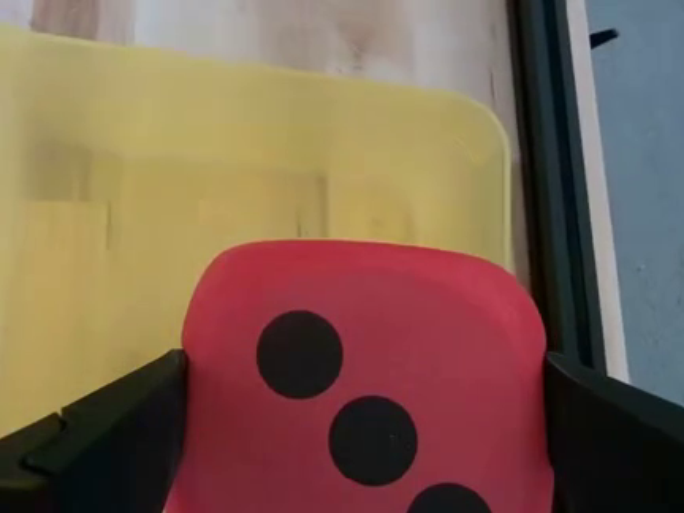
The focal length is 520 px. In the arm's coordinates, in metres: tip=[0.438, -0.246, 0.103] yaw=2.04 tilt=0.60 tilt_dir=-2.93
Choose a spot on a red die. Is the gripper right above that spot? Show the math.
Red die: pixel (364, 463)
Spot straight below the gripper: (365, 370)
Offset right in the picture: about -0.002 m
Offset up in the picture: about -0.018 m
Picture right, in the arm's axes = (cos(yaw), sin(yaw)) = (cos(2.04), sin(2.04)) = (-0.452, 0.892)
Picture up, in the arm's axes = (-sin(yaw), cos(yaw)) = (-0.892, -0.452)
Move = offset right * picture right + offset up * picture up = -0.002 * (-0.452, 0.892) + (-0.018) * (-0.892, -0.452) = (0.017, 0.006) m
Goal = tip + move = (0.438, -0.246) + (0.017, 0.006) = (0.455, -0.240) m
Distance to move = sqrt(0.017^2 + 0.006^2) = 0.018 m
Lined up (within 0.02 m)? 0.018 < 0.02, so yes
